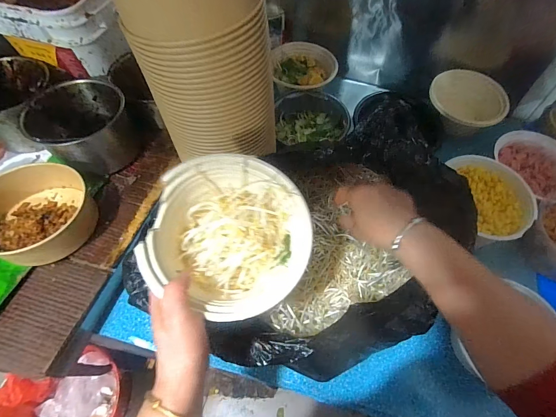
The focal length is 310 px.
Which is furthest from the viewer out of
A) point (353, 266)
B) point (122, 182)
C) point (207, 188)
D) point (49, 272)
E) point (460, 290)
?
point (122, 182)

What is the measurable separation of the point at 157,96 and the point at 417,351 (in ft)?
1.73

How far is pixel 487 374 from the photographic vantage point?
0.26 metres

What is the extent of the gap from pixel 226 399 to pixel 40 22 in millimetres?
1137

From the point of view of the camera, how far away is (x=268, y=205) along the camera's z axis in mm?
375

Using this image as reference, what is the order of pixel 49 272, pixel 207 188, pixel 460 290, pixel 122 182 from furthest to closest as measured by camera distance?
pixel 122 182 > pixel 49 272 > pixel 207 188 > pixel 460 290

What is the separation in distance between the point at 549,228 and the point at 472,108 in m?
0.37

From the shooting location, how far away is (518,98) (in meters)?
0.69

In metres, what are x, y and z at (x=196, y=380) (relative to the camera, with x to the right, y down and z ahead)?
(-0.069, 0.148, 0.279)

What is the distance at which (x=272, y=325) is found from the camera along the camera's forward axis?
417 millimetres

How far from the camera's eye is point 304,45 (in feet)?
2.53

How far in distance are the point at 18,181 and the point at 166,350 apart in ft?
1.59

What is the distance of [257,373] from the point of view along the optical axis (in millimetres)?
474

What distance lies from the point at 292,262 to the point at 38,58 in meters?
0.64

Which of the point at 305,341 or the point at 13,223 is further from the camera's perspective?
the point at 13,223

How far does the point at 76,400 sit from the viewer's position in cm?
96.5

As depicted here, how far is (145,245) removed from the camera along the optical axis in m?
0.31

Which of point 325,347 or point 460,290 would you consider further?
point 325,347

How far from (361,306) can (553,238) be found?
0.39 metres

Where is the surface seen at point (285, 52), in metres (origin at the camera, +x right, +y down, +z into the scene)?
(0.022, -0.379, 0.764)

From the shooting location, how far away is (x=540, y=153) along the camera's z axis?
0.60m

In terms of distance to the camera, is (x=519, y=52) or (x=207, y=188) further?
(x=519, y=52)

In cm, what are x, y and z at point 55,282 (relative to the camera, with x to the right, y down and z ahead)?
(-33.6, 11.3, 51.9)
